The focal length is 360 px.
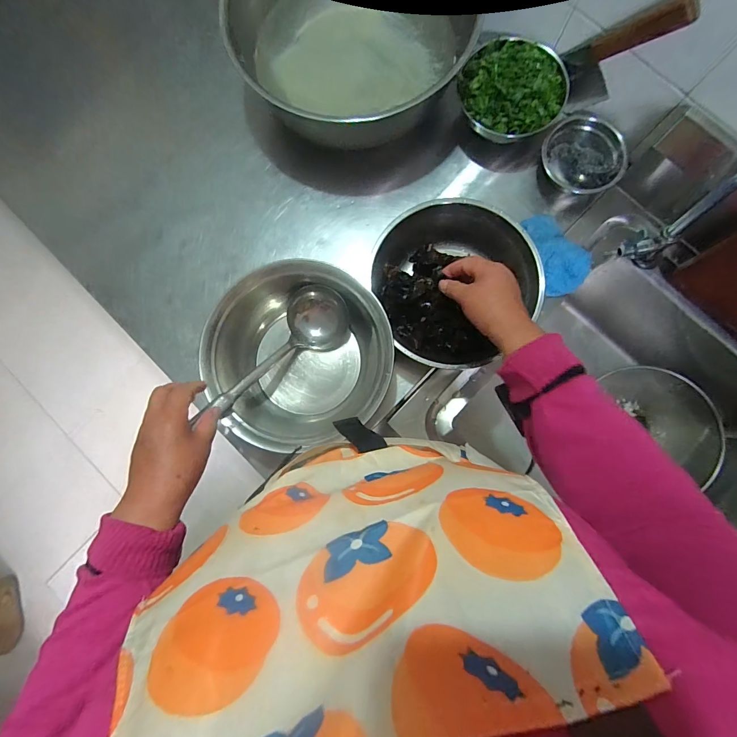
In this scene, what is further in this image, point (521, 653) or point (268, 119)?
point (268, 119)

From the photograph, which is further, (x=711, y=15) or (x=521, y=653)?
(x=711, y=15)

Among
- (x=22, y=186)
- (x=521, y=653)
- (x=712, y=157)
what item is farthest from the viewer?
(x=22, y=186)

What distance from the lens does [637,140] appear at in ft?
1.834

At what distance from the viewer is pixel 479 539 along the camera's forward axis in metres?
0.203

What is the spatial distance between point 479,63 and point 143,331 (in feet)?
2.254

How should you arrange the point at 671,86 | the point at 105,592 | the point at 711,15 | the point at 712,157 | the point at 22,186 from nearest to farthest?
1. the point at 105,592
2. the point at 711,15
3. the point at 671,86
4. the point at 712,157
5. the point at 22,186

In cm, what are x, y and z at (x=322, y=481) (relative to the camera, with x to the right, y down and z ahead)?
(-3.7, 9.2, 29.7)

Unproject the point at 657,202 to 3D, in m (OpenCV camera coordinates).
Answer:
(0.510, -0.294, 0.639)

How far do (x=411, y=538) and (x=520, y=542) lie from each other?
0.060 meters

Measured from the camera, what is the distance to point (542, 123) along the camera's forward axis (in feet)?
1.817

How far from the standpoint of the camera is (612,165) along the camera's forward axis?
1.825 ft

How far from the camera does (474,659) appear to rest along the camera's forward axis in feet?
0.497

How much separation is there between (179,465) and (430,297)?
401 mm

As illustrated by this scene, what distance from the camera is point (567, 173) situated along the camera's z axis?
589 millimetres

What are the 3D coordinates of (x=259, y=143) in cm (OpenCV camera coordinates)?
(-19.3, -39.7, 64.0)

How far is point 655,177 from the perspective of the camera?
605 millimetres

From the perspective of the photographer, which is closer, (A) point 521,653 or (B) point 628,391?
(A) point 521,653

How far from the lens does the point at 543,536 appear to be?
0.673ft

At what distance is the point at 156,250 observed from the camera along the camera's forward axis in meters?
0.641

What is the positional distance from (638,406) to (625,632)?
0.756m

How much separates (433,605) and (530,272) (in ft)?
1.590

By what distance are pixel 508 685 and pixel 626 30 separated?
0.720 meters
